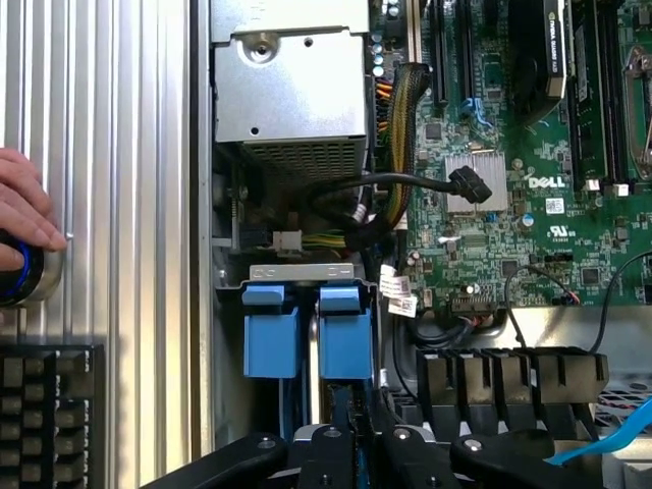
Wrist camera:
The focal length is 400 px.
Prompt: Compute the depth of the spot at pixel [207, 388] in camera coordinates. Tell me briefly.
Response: Approximately 0.156 m.

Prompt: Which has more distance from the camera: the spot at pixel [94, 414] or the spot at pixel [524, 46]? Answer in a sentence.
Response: That's the spot at pixel [94, 414].

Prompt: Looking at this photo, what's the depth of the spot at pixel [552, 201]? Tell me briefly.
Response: Roughly 0.301 m.

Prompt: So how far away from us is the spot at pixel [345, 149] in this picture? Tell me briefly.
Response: Maybe 0.178 m.

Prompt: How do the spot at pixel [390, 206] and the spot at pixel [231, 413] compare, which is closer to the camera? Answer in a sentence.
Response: It's the spot at pixel [231, 413].

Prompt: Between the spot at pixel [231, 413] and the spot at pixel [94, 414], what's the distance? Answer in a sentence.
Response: That's roughly 0.197 m.

